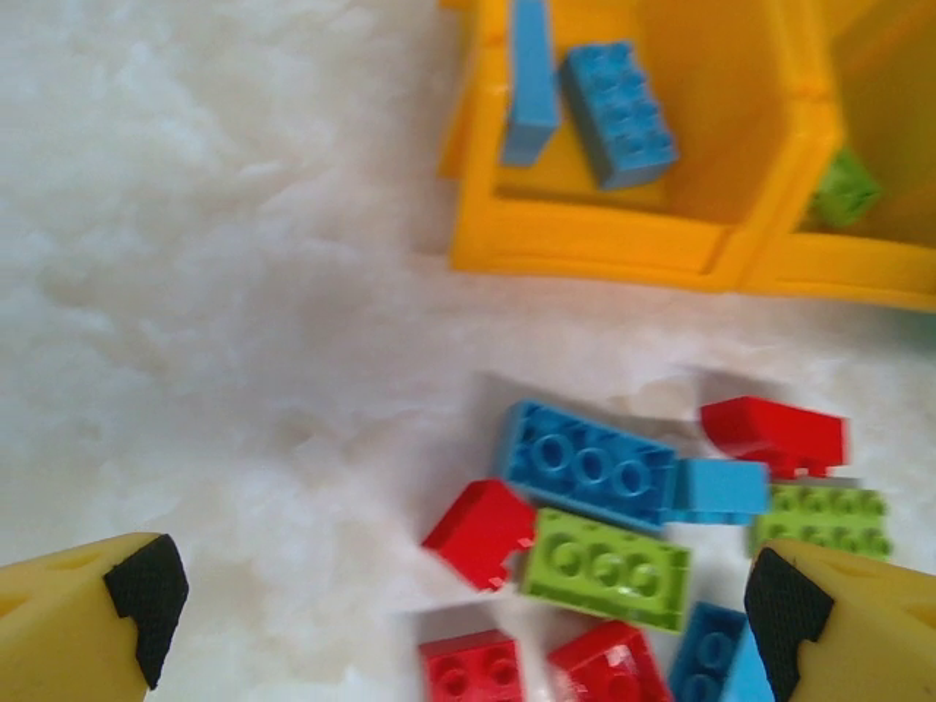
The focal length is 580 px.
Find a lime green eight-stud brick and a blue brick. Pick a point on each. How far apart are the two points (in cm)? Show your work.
Lime green eight-stud brick: pixel (590, 566), depth ≈ 21.3 cm
Blue brick: pixel (595, 471), depth ≈ 21.4 cm
Difference in the image plane ≈ 3.5 cm
Depth difference = 21.4 − 21.3 = 0.1 cm
Distance = √(difference in the image plane² + depth difference²) = √(3.5² + 0.1²) = 3.5 cm
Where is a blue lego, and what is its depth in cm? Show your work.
Location: (625, 138)
Opposite edges: (589, 46), (644, 183)
Apparent size = √((644 − 589)² + (183 − 46)²) = 148 px
True size ≈ 6.6 cm
Distance from the camera = focal length × true size ÷ apparent size = 580 × 6.6 ÷ 148 = 25.9 cm
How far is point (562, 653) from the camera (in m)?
0.205
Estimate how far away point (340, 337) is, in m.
0.221
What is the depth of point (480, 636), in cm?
20.2
